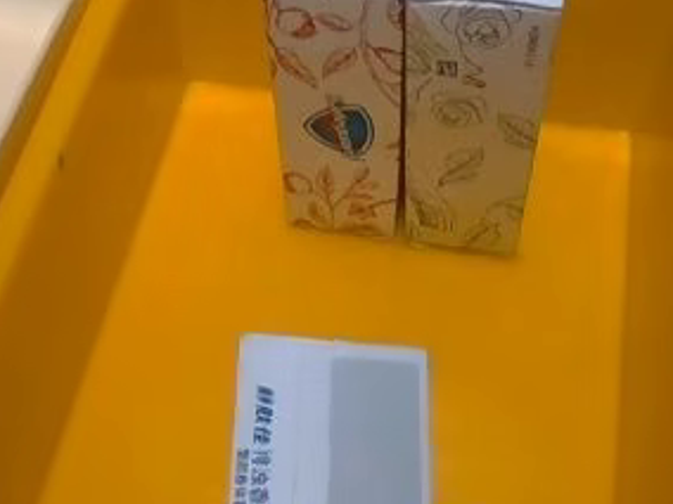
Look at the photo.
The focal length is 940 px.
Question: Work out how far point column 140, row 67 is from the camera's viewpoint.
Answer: around 29.4 cm

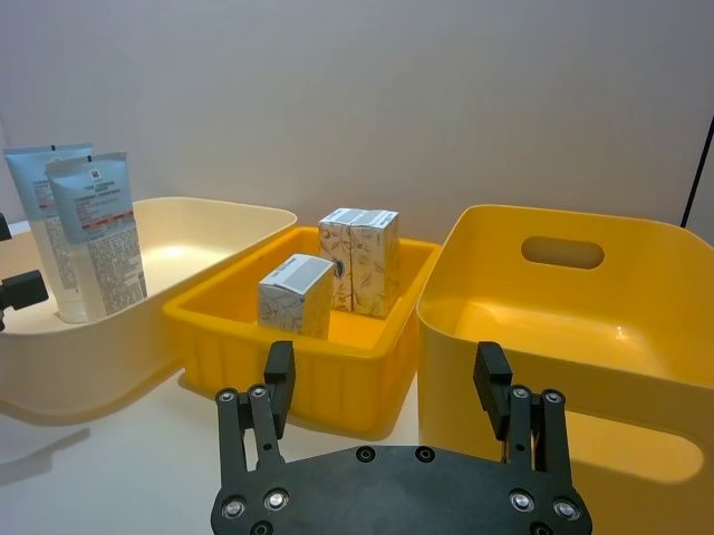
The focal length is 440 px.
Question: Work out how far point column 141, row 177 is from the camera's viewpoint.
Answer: around 65.3 cm

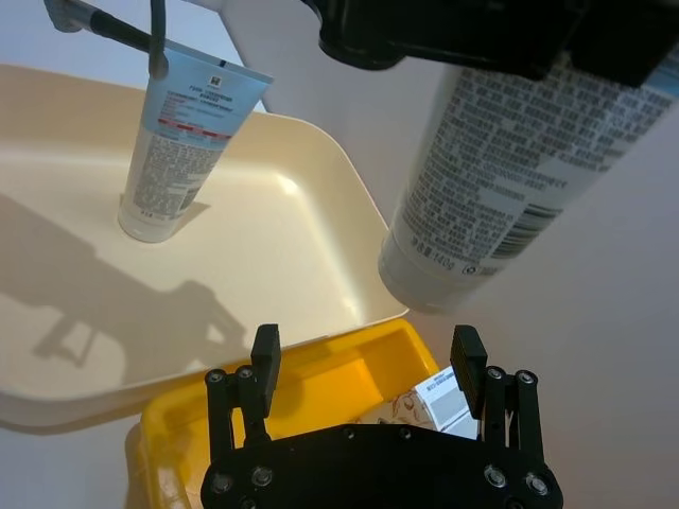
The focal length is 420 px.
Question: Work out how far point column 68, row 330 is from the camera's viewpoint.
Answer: around 28.9 cm

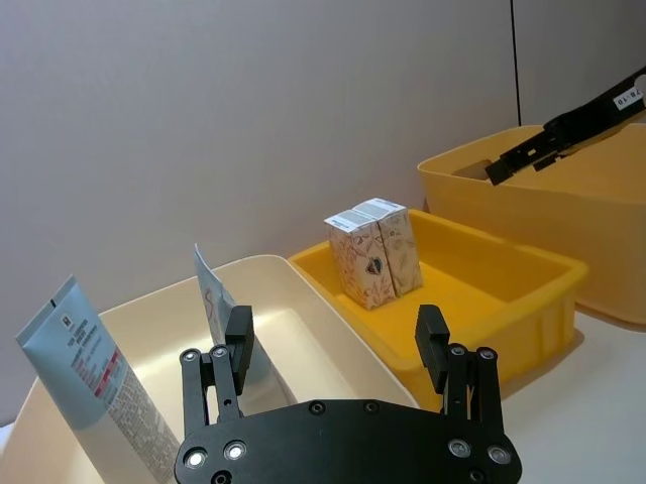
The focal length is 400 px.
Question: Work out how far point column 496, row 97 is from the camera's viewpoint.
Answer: around 54.3 cm

